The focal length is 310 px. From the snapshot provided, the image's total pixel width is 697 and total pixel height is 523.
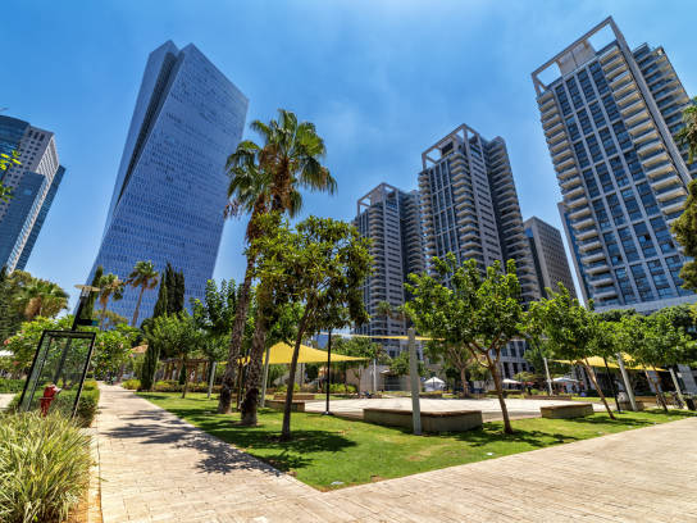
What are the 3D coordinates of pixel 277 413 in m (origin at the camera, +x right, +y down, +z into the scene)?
(-3.65, 7.70, 15.68)

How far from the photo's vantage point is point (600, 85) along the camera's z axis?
7988cm

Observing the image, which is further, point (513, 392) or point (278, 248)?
point (513, 392)

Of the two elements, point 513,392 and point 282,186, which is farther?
point 513,392

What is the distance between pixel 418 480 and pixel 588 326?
523 inches

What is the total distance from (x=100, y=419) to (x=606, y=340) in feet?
74.5

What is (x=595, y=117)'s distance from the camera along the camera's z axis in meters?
78.8

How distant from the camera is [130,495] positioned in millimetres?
4438

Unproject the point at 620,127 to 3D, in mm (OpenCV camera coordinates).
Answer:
(63350, -31254, 74385)

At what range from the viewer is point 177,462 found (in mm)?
6292

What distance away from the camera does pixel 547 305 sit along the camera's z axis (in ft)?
47.7

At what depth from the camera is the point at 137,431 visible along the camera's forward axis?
9319 mm

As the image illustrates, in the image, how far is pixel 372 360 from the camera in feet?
175

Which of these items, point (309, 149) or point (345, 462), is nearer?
point (345, 462)

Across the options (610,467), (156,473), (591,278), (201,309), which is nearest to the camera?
(156,473)

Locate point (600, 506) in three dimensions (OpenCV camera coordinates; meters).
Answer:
(3.55, 3.47, 4.50)

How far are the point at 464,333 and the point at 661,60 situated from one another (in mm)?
107033

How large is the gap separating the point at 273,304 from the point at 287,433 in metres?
3.92

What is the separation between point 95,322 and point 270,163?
9.00m

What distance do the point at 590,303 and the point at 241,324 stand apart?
261ft

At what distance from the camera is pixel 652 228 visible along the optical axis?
64575 millimetres

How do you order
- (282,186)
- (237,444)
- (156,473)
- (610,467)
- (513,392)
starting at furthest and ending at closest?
(513,392) → (282,186) → (237,444) → (610,467) → (156,473)

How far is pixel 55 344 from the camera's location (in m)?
11.6
